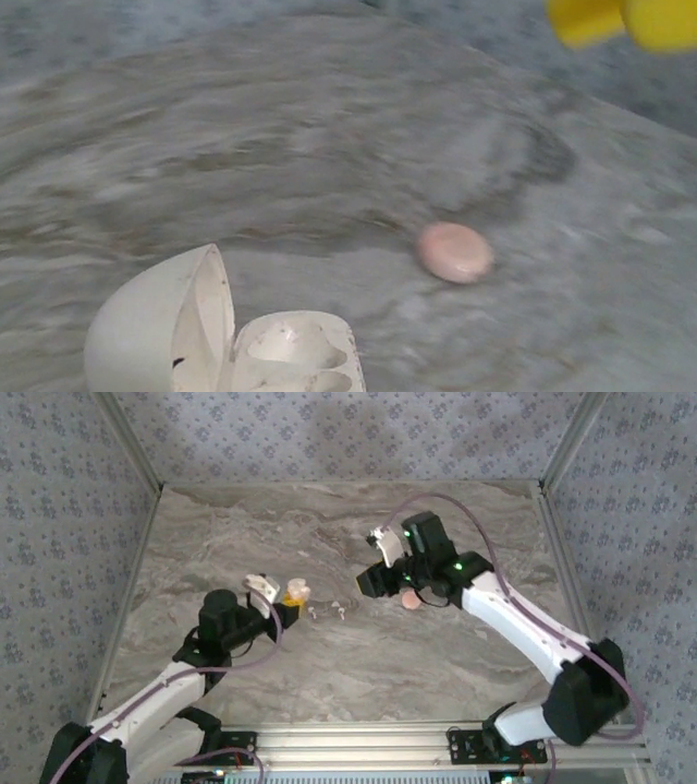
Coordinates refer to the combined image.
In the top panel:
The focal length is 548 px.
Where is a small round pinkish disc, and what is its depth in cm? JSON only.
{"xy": [455, 252], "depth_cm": 36.6}
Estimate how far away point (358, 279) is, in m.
0.364
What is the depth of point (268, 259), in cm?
36.9
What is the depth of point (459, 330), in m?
0.341
